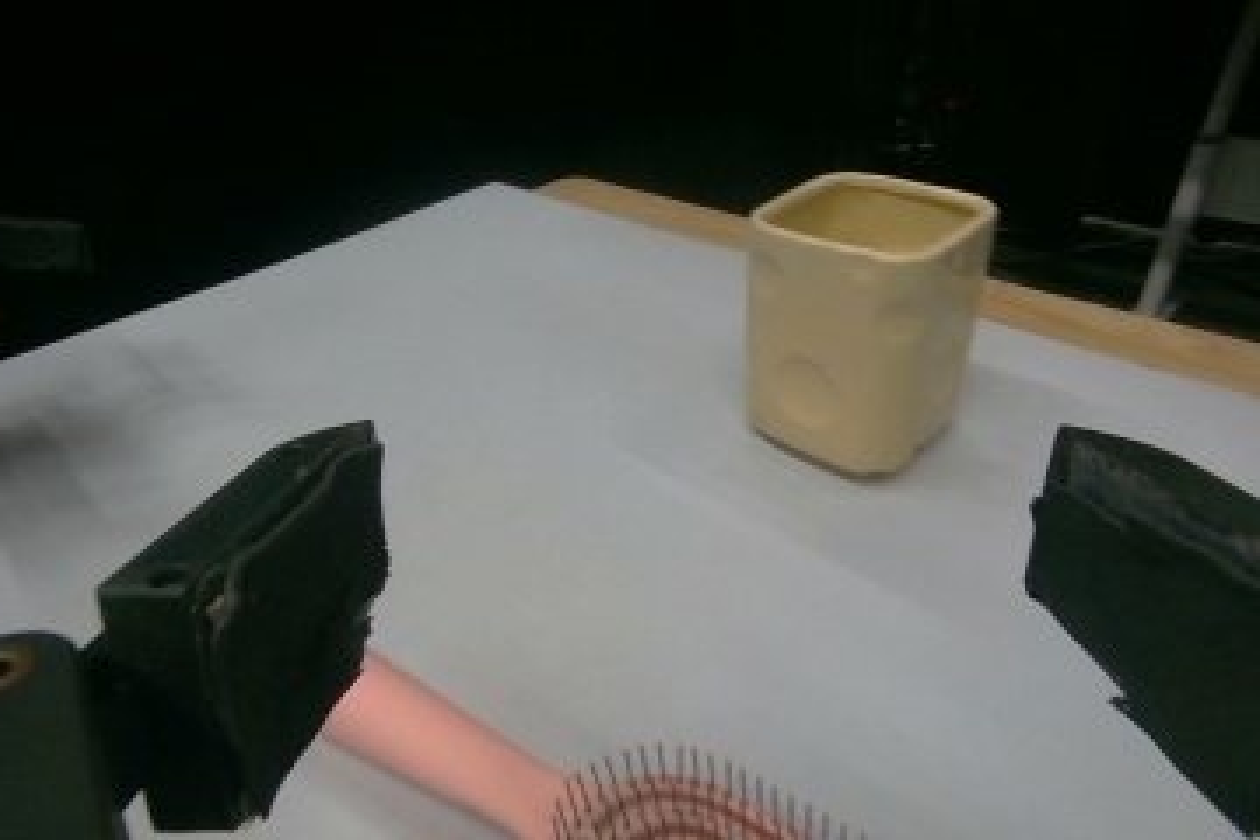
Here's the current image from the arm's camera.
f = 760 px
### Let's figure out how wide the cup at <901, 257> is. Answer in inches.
3.8 inches

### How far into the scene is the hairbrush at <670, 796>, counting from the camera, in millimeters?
215 millimeters

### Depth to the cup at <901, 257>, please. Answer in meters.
0.270 meters

